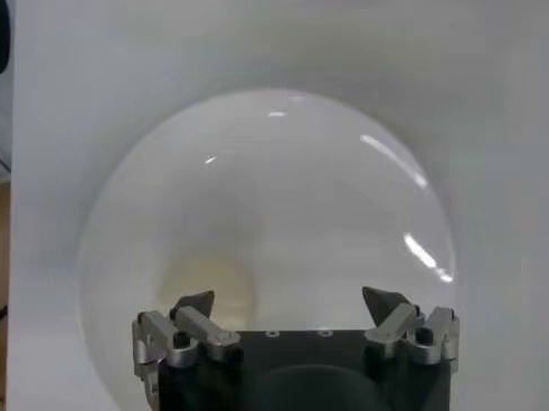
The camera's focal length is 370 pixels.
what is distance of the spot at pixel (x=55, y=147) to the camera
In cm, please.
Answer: approximately 29.8 centimeters
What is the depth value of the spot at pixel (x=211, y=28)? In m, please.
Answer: approximately 0.316 meters
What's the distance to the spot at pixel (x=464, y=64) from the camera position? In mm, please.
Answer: approximately 348 millimeters
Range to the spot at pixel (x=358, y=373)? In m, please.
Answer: approximately 0.136 meters
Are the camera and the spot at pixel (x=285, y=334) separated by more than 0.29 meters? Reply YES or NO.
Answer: NO
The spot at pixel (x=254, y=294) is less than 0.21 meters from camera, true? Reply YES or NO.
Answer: NO
